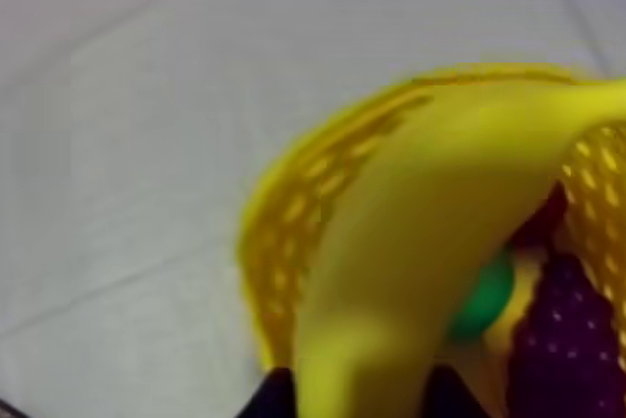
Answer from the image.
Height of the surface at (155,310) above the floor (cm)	0.0
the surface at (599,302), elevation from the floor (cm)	3.7
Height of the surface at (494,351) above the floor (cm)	2.0
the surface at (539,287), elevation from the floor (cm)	2.6
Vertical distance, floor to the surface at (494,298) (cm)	3.1
